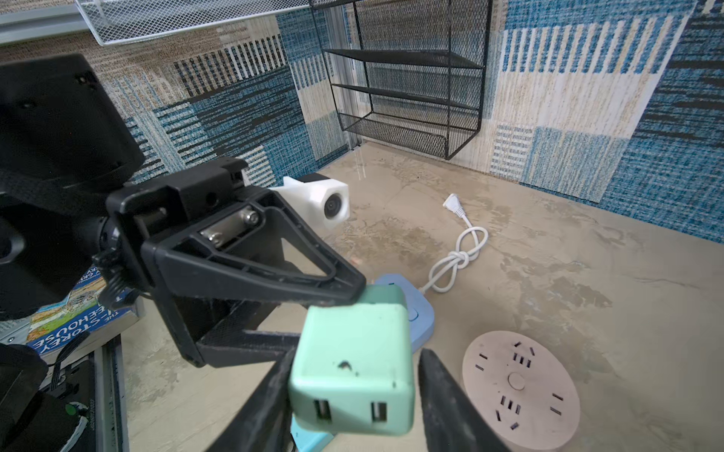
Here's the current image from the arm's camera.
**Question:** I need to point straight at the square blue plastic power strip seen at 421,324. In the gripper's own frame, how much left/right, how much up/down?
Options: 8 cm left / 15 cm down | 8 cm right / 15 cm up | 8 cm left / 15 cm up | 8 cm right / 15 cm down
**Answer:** 8 cm right / 15 cm down

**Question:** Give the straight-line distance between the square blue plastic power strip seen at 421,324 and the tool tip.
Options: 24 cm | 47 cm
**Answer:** 24 cm

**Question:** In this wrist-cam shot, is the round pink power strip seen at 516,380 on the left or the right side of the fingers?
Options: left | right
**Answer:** right

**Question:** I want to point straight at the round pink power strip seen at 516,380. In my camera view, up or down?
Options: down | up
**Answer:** down

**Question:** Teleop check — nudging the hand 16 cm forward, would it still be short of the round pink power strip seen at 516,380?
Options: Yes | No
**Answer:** No

